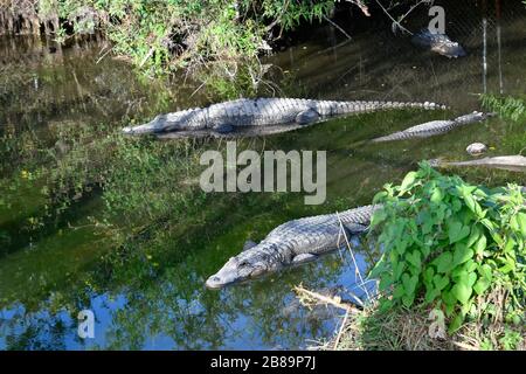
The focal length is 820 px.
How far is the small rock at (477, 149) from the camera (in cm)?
862.5
